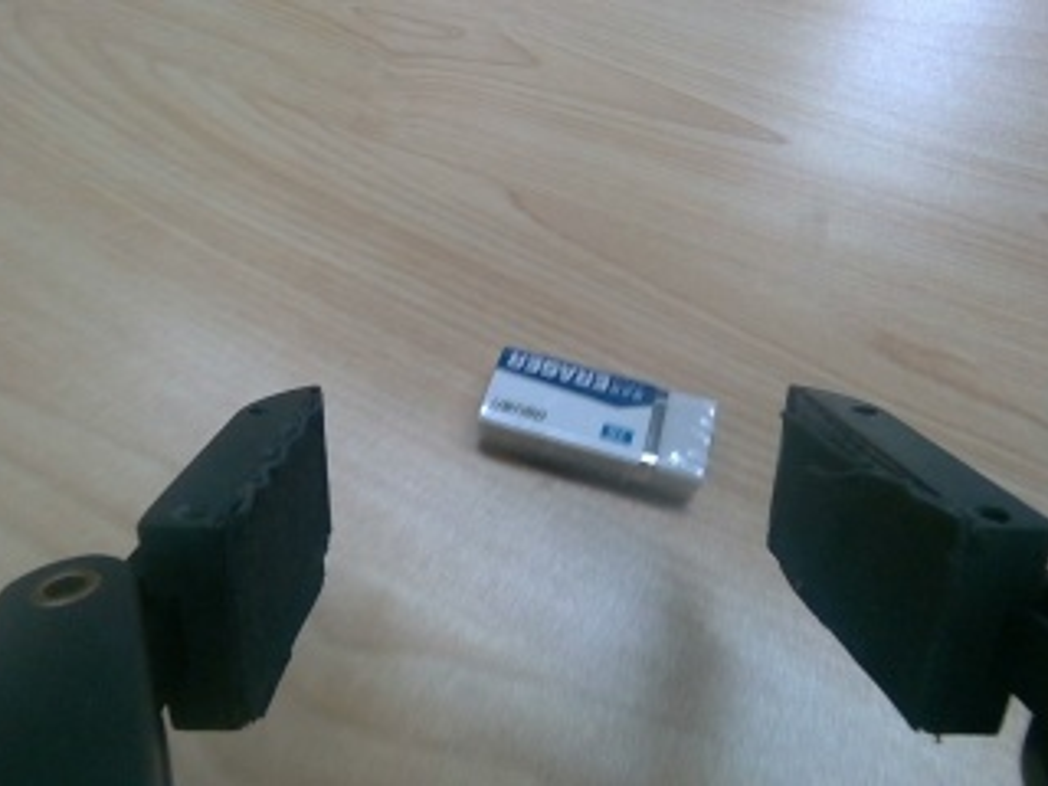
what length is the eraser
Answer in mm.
Roughly 42 millimetres at its longest.
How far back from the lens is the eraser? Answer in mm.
The camera is 134 millimetres from the eraser.
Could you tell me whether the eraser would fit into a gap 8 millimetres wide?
no
